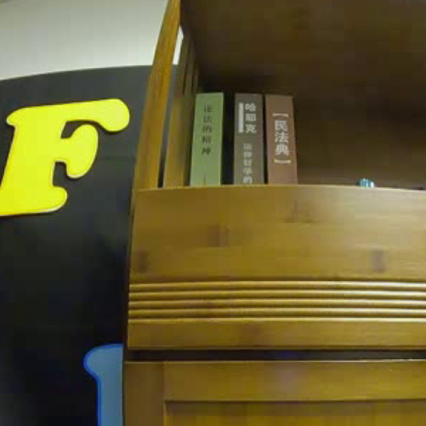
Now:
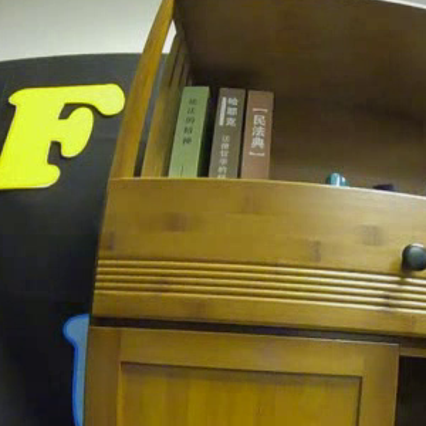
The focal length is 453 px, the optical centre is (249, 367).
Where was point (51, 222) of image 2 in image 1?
[61, 248]
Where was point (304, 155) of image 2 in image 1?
[325, 162]
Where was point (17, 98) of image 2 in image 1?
[16, 118]
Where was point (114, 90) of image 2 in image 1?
[117, 104]
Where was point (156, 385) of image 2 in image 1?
[209, 424]
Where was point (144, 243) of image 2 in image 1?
[182, 262]
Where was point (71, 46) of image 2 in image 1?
[67, 62]
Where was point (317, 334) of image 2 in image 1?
[385, 354]
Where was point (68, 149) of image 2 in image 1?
[74, 170]
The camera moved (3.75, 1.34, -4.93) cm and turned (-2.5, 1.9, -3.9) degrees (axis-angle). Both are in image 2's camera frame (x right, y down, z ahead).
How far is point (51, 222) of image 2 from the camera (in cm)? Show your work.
Match in image 1: (61, 248)
Lens distortion: too large to triangulate
Depth by eye ~ 80.2 cm
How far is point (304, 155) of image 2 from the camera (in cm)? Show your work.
Match in image 1: (325, 162)
Lens distortion: too large to triangulate
Depth by eye ~ 77.3 cm
